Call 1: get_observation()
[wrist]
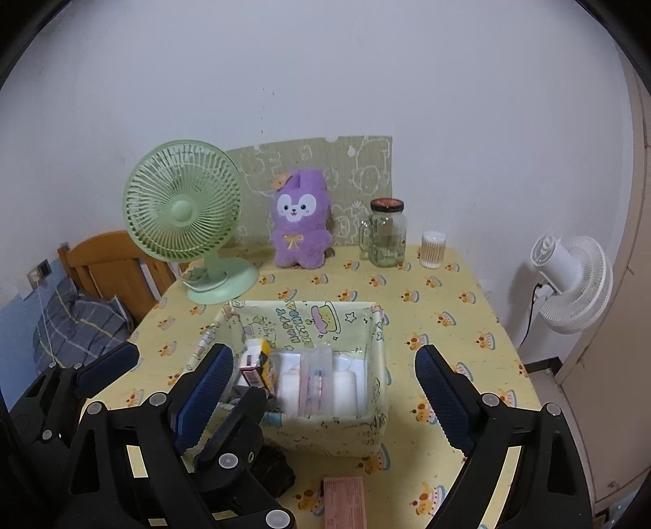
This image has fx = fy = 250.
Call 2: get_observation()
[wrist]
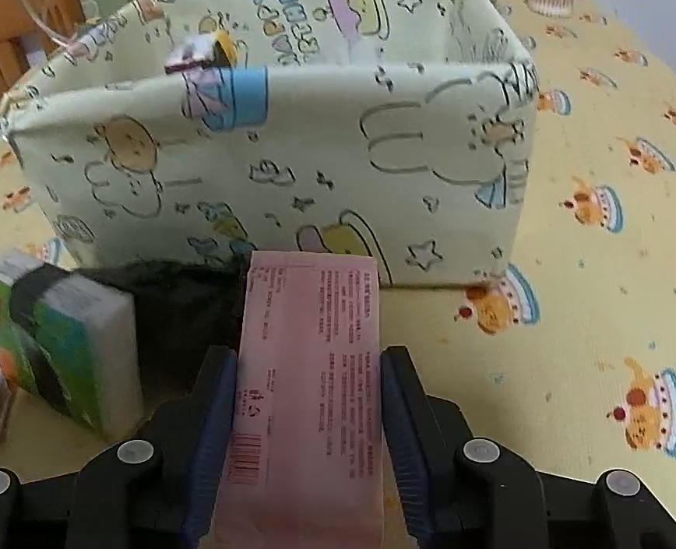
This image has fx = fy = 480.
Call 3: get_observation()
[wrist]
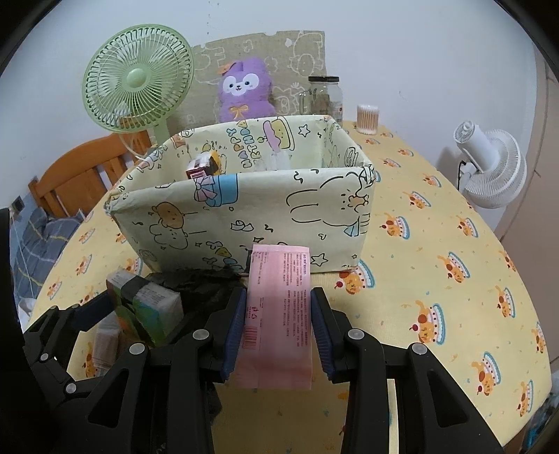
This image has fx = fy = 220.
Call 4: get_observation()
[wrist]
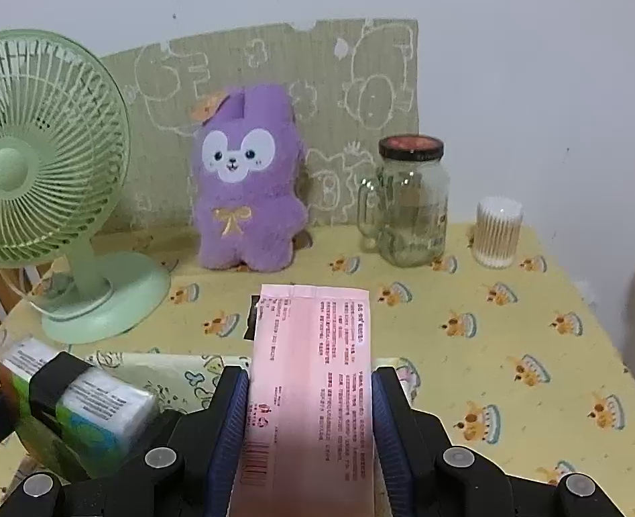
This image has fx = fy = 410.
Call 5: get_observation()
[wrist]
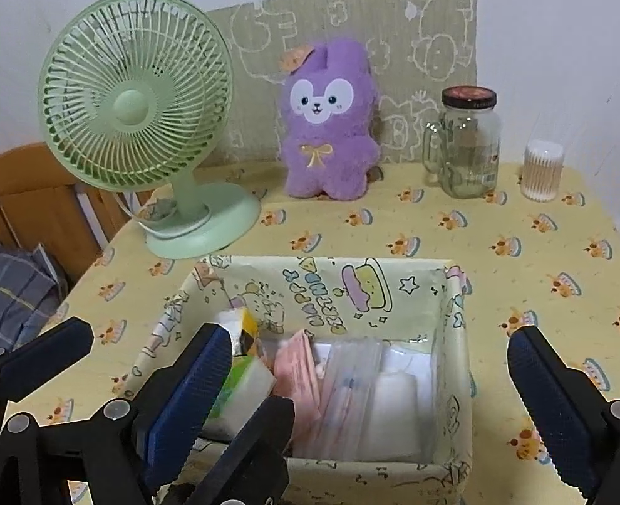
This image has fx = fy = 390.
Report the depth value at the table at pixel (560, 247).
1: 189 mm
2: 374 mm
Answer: 2
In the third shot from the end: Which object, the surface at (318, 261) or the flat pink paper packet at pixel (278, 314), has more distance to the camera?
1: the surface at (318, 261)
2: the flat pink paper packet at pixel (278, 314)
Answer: 1
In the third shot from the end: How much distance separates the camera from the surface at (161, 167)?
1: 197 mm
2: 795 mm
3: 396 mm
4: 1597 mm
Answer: 1
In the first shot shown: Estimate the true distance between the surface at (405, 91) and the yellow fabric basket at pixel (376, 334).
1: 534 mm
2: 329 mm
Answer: 1
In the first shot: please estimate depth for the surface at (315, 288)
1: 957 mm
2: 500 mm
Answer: 2
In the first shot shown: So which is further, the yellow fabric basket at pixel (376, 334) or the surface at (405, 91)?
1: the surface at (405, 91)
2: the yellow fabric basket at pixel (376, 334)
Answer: 1
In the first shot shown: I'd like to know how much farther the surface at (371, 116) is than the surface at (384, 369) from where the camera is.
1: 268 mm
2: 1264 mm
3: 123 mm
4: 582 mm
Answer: 1
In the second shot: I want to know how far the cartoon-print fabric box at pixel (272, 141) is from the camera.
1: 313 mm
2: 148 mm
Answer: 2
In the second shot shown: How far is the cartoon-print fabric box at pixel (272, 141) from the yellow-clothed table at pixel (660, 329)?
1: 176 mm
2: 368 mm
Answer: 1
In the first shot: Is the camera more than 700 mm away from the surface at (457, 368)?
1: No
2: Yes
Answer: 1
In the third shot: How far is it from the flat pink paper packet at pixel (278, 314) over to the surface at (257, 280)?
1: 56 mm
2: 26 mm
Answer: 2
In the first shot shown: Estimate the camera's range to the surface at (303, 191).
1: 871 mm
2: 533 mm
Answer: 2
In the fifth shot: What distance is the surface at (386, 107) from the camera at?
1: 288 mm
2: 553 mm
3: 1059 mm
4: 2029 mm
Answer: 2
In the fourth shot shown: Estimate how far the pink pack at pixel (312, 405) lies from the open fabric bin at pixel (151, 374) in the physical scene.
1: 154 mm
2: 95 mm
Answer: 1
